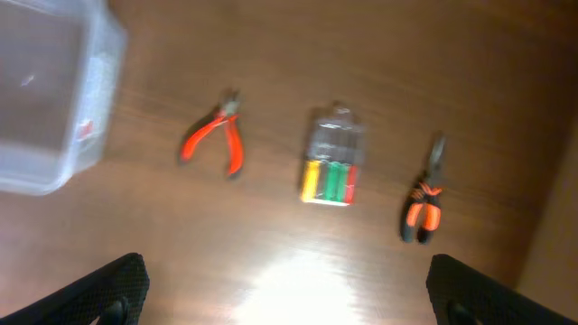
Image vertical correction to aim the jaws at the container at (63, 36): up
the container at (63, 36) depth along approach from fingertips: 28.2 cm
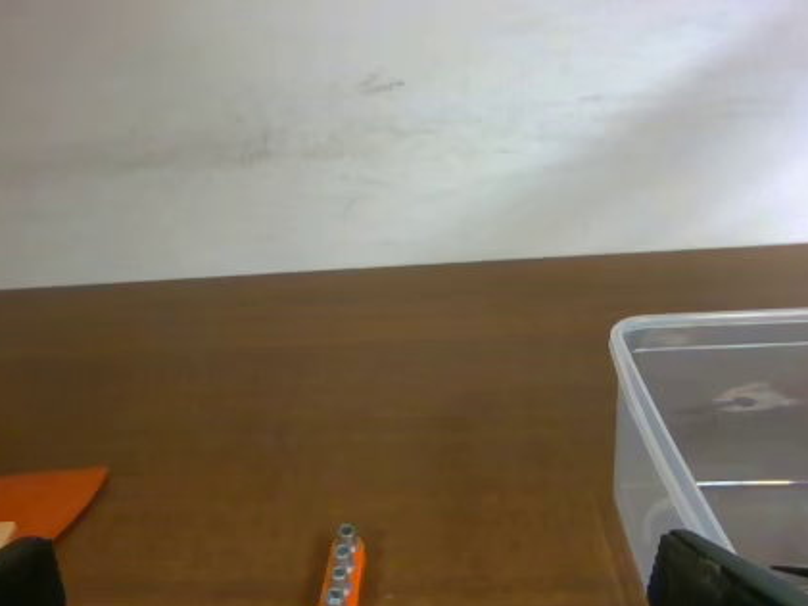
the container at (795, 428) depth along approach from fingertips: 19.6 cm
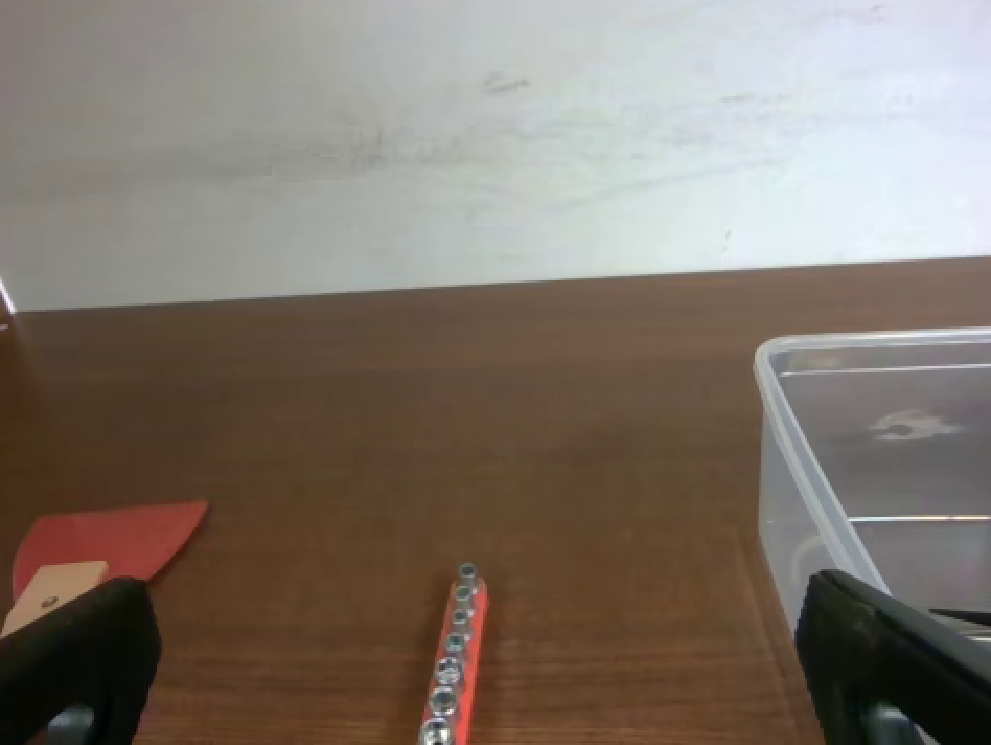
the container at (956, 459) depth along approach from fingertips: 19.6 cm
